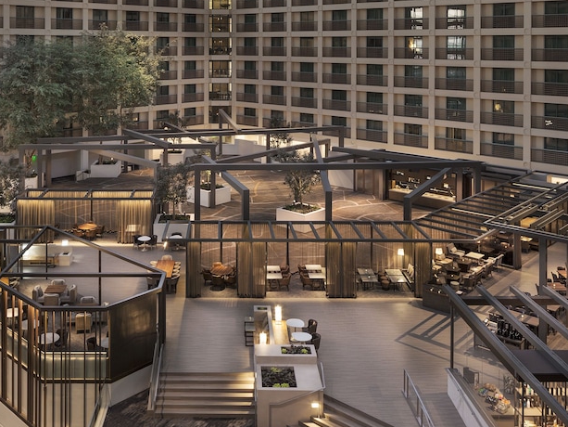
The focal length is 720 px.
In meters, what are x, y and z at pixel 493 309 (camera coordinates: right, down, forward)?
(6.38, 2.92, 22.65)

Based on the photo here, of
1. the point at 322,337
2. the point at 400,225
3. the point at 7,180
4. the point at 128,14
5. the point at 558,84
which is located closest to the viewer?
the point at 322,337

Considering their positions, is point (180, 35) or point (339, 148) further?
point (180, 35)

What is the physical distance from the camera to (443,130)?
45.9 meters

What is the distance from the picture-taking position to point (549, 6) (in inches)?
1595

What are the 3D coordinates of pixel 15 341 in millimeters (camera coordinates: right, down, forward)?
(-6664, 3164, 17619)

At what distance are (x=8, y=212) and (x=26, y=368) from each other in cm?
1857

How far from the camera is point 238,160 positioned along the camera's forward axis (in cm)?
3488

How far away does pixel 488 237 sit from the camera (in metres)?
28.0

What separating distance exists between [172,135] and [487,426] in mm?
25911

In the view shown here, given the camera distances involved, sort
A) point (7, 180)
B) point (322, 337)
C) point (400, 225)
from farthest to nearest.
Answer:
1. point (7, 180)
2. point (400, 225)
3. point (322, 337)

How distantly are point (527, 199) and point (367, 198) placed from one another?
17373 mm

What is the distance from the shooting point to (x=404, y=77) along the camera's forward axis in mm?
47332

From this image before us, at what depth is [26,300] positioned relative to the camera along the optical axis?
16252mm

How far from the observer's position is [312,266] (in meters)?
26.0

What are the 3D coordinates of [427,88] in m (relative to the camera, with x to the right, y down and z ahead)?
(9.08, -7.92, 46.05)

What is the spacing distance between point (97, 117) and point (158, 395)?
1182 inches

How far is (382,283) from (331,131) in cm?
2063

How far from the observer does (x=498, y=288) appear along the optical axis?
2616 centimetres

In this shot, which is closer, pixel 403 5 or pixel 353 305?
pixel 353 305

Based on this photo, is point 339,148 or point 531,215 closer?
point 531,215

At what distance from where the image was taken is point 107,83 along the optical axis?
43399 mm

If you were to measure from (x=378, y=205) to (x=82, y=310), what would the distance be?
86.8 ft
